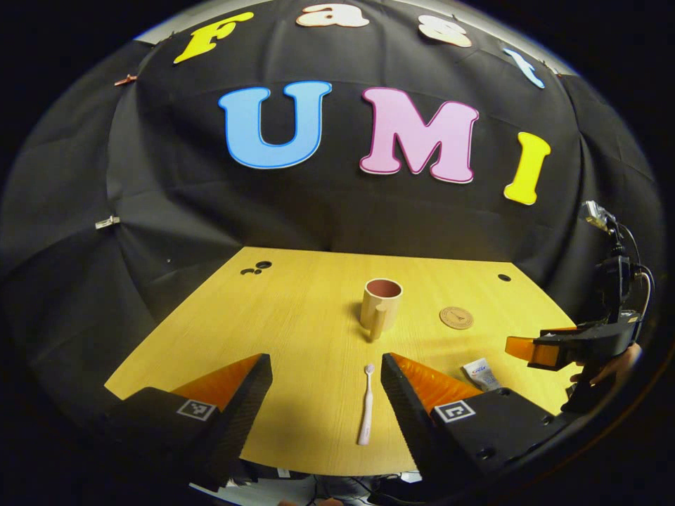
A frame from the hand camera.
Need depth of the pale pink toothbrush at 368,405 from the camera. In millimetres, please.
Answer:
262 millimetres
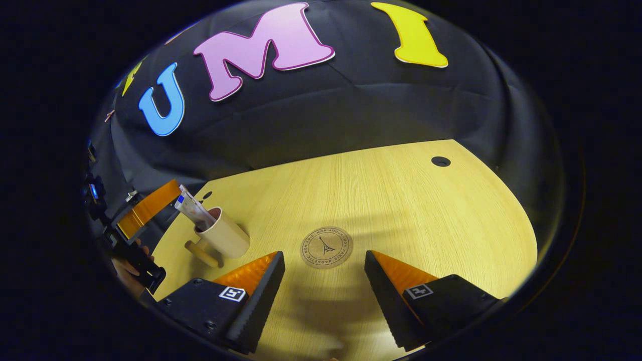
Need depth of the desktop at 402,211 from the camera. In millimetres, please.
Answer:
271 millimetres
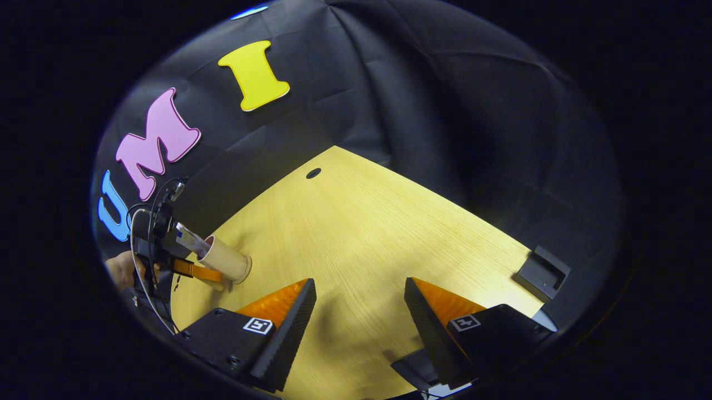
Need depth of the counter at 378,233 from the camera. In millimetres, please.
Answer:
271 millimetres
